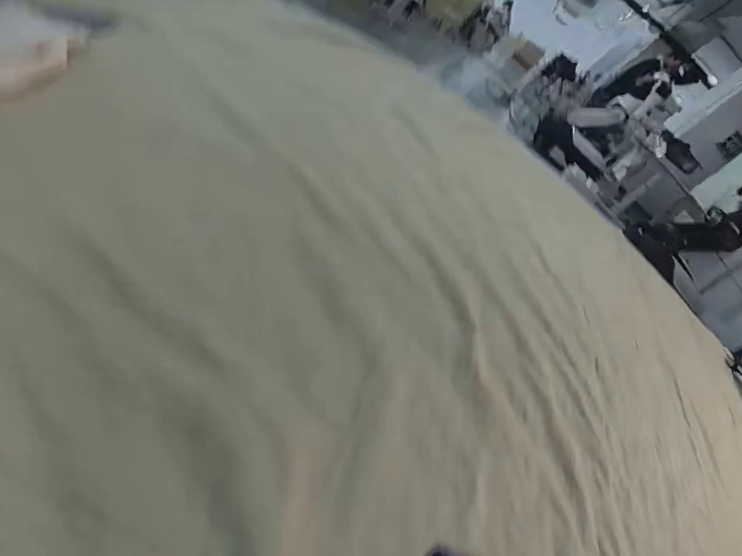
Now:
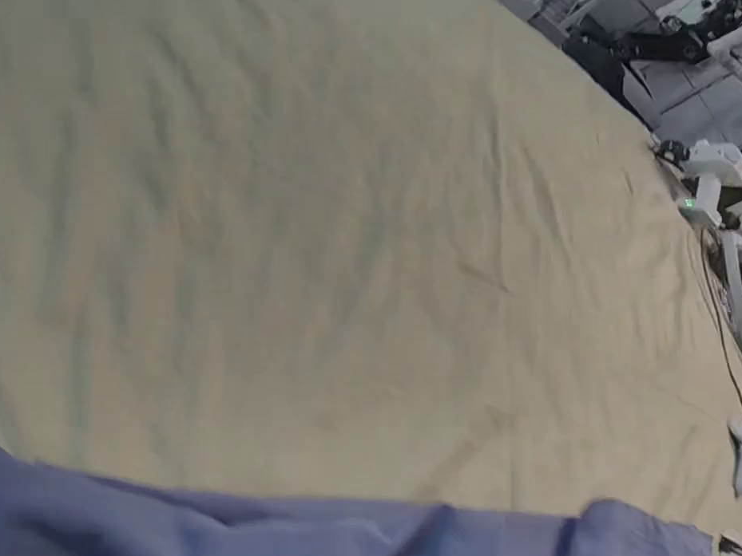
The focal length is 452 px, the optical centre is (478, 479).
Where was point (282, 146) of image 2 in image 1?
[630, 429]
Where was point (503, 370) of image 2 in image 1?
out of view
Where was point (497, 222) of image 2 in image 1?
[702, 474]
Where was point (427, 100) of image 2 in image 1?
[654, 374]
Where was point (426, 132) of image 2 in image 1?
[664, 407]
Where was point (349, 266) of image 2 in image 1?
[673, 519]
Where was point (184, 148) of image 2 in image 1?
[600, 428]
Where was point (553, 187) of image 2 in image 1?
[710, 435]
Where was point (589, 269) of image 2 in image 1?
[734, 496]
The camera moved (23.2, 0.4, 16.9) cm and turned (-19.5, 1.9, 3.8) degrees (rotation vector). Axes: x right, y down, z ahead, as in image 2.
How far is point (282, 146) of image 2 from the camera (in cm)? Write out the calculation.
In image 1: (630, 429)
Lens distortion: too large to triangulate
Estimated depth: about 19.9 cm
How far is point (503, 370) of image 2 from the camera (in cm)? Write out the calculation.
In image 1: out of view, so can't triangulate
Estimated depth: about 28.0 cm
